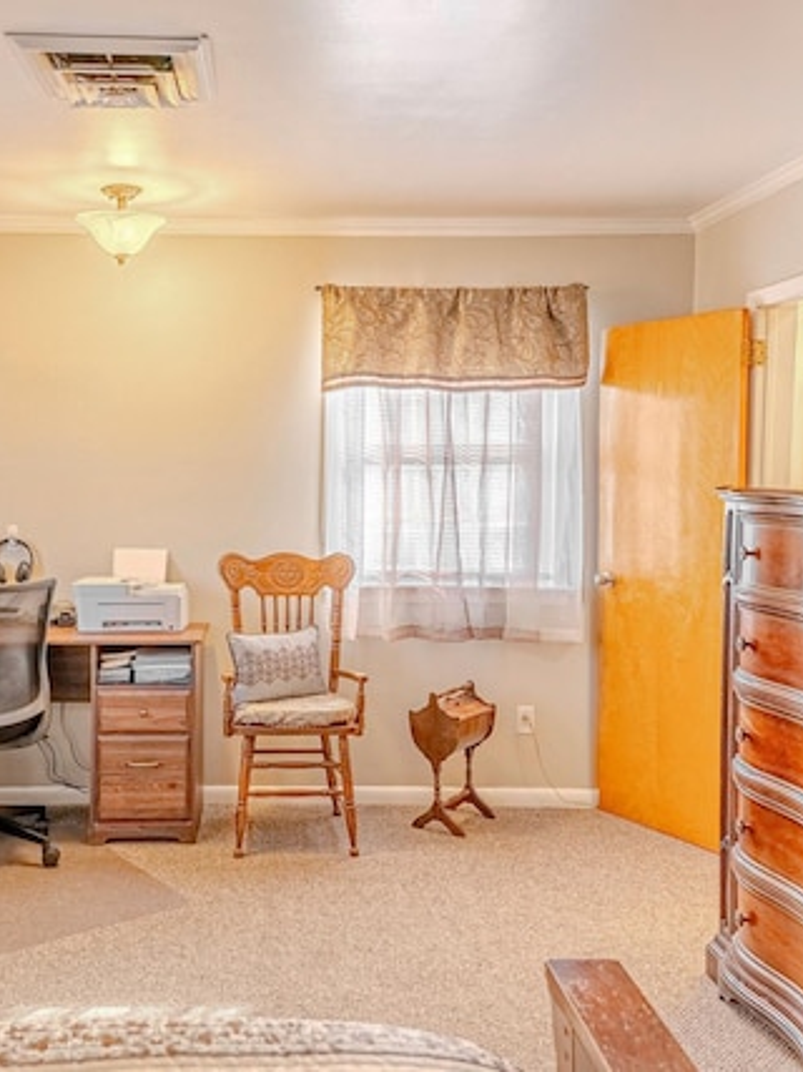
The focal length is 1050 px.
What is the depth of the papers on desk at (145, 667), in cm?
411.7
